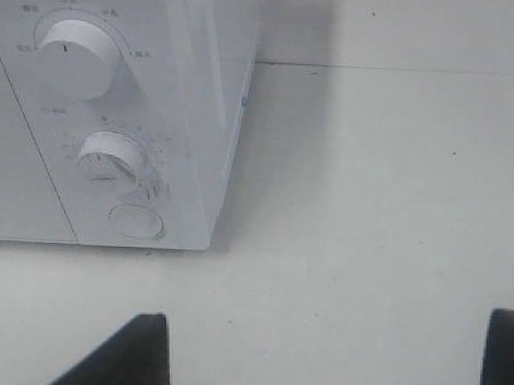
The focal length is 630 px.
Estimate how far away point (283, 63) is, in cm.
62.6
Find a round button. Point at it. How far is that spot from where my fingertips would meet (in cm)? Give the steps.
Where the fingertips would meet: at (327, 356), depth: about 12.0 cm
Round button: at (79, 57), depth: about 30.7 cm
Forward = object depth - fingertip depth = 30.7 - 12.0 = 18.7 cm
Right of the fingertips: about -12.0 cm
Down from the fingertips: about -9.7 cm
Straight-line distance = sqrt(forward^2 + right^2 + down^2) = sqrt(18.7^2 + (-12.0)^2 + (-9.7)^2) = 24.2 cm
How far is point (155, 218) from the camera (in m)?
0.421
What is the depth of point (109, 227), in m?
0.431
